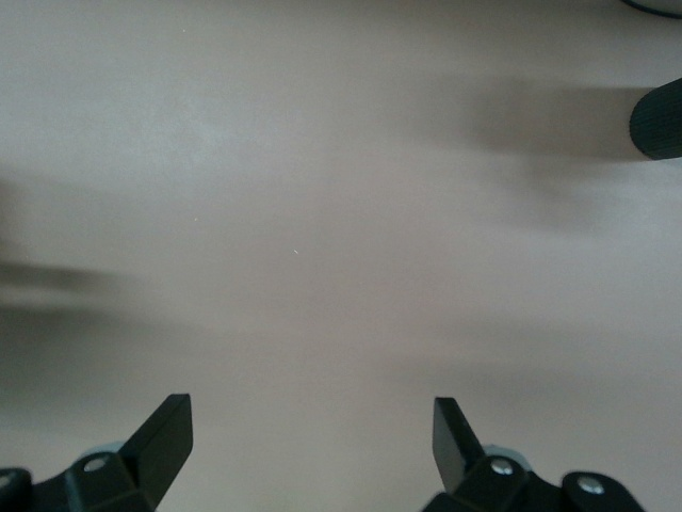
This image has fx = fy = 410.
What's the camera's distance to pixel 33,257? (in cm) 59.5
Next, the distance between pixel 609,117 and pixel 541,463. (in cm) 50.4
Distance of pixel 541,463 from the lens? (in cm) 61.3
